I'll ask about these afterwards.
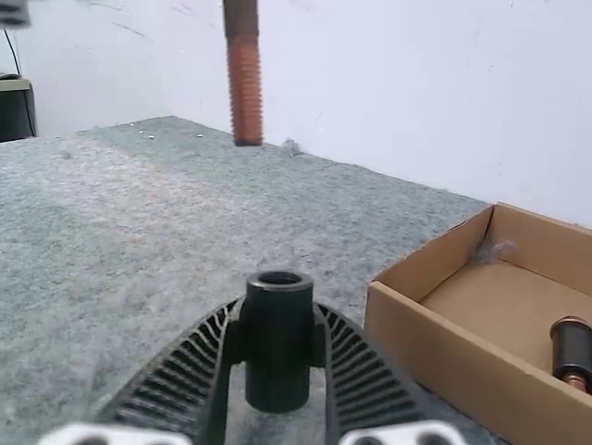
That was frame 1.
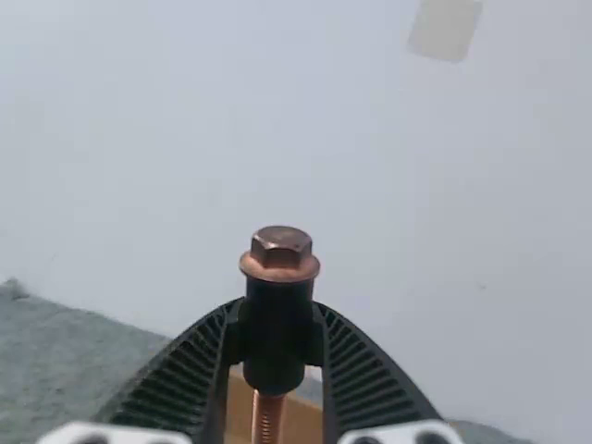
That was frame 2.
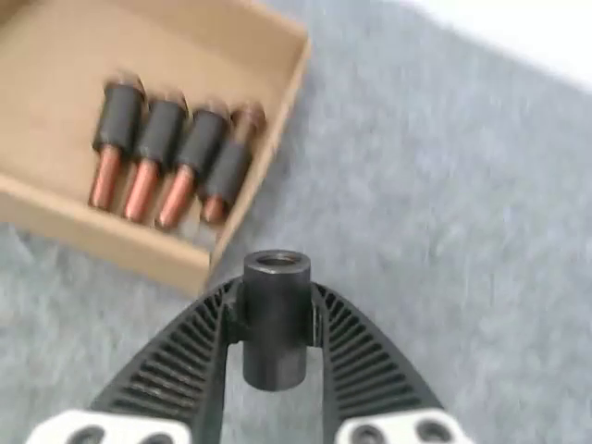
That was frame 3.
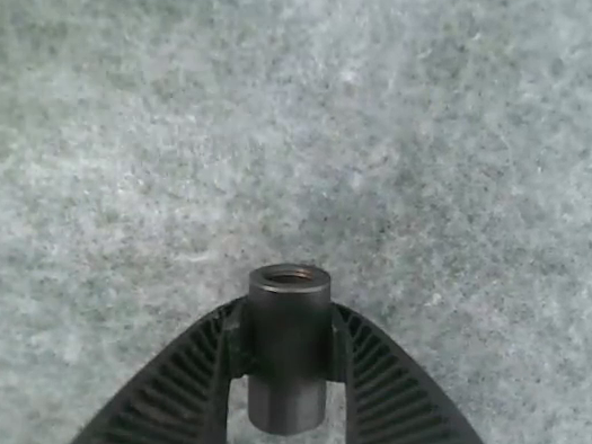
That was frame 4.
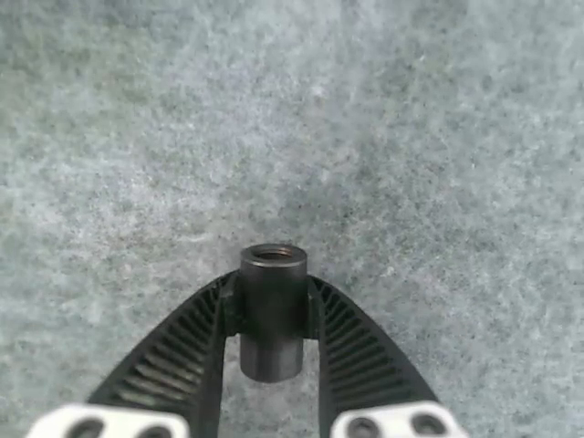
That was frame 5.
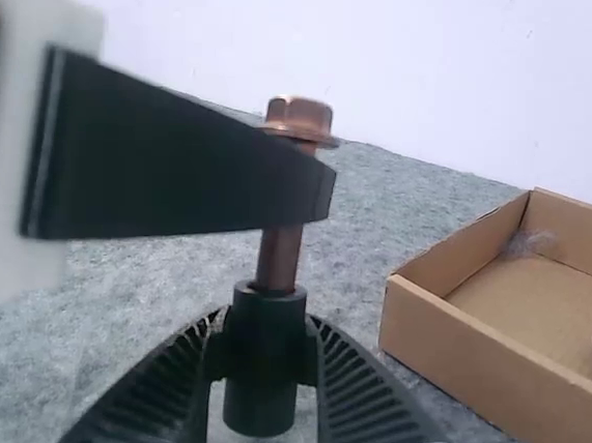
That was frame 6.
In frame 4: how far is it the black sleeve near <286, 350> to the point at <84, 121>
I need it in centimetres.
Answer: 7.8 cm.
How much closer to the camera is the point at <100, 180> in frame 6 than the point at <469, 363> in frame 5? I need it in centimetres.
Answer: 8.3 cm.
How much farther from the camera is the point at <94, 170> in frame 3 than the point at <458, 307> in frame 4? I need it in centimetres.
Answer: 7.0 cm.
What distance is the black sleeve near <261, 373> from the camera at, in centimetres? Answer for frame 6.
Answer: 11.9 cm.
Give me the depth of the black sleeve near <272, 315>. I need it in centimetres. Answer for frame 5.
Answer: 11.5 cm.
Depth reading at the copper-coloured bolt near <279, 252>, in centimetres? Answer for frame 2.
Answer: 11.1 cm.
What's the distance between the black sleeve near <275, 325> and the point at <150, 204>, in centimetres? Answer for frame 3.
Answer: 12.1 cm.
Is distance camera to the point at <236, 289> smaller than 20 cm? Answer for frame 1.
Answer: No.
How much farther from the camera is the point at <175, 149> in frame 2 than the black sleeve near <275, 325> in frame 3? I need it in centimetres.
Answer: 40.2 cm.
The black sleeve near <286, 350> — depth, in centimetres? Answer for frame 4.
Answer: 11.4 cm.
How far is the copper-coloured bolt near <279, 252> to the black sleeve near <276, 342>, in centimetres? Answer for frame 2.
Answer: 2.6 cm.
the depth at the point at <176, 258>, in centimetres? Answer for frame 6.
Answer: 30.3 cm.
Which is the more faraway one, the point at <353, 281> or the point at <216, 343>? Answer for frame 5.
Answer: The point at <353, 281>.
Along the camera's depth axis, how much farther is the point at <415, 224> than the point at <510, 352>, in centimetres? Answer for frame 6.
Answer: 19.0 cm.
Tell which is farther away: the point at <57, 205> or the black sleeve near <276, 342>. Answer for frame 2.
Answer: The point at <57, 205>.
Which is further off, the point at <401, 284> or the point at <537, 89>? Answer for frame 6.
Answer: The point at <537, 89>.
